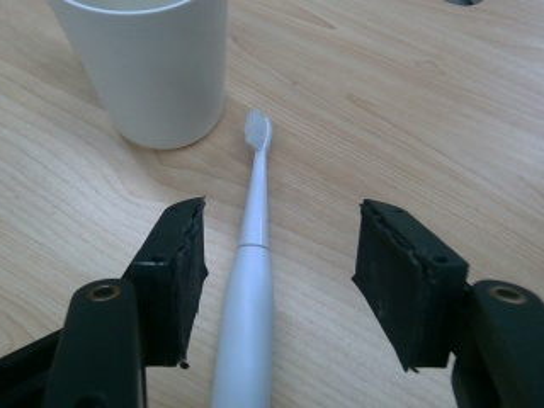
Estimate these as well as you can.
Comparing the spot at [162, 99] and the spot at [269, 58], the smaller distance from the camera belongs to the spot at [162, 99].
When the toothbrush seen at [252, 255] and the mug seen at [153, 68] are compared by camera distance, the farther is the toothbrush.
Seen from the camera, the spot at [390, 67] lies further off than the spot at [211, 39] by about 10cm.
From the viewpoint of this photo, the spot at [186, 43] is 15cm away.
